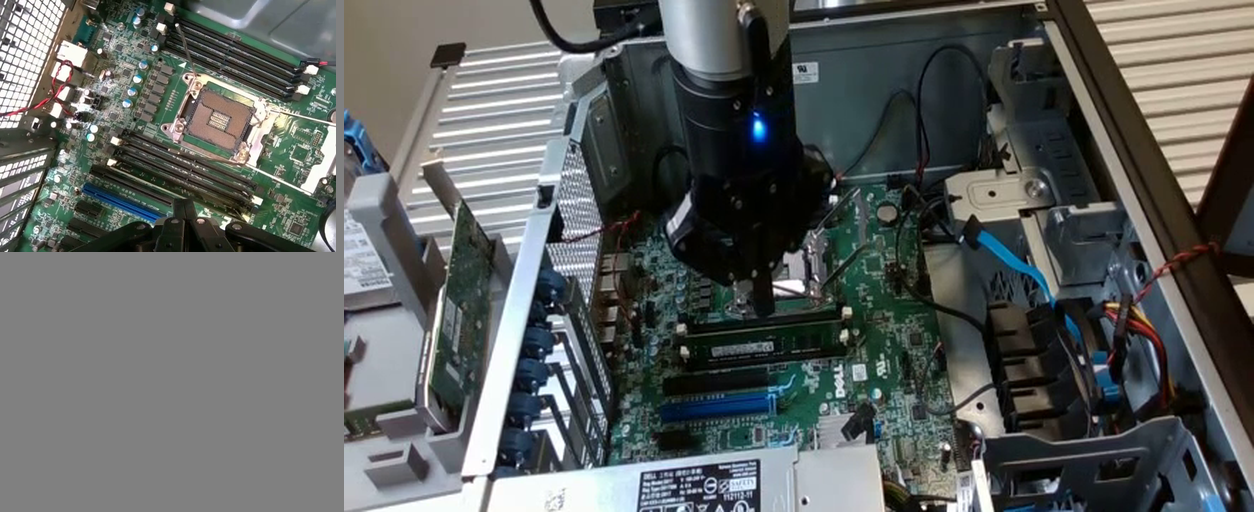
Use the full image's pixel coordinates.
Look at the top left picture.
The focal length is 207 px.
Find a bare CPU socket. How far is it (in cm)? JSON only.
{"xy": [218, 118], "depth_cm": 21.3}
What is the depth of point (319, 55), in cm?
19.4
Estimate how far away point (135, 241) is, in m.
0.091
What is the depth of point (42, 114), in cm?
19.7
